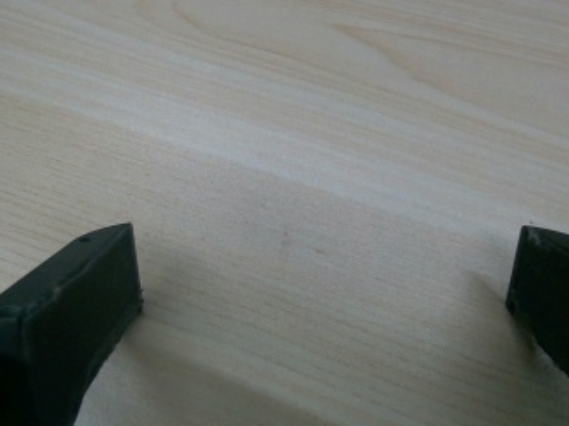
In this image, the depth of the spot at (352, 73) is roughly 134 mm.
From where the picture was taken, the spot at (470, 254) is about 104 mm away.
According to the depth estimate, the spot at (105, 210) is 110 mm from the camera.
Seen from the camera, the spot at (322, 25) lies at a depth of 145 mm.
